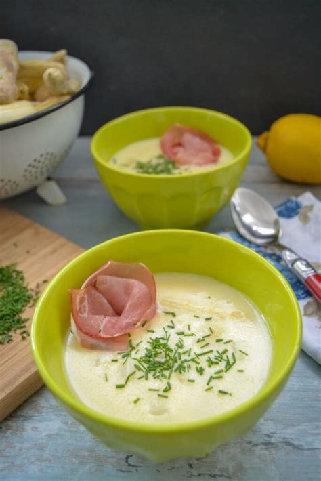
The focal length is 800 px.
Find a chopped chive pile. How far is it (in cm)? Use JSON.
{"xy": [178, 359], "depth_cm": 39.8}
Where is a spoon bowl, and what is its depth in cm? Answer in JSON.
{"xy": [254, 217], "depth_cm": 54.0}
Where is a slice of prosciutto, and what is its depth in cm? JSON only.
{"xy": [112, 305], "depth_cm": 43.4}
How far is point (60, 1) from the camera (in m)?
0.62
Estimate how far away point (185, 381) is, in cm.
38.9
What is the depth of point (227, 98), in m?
0.66
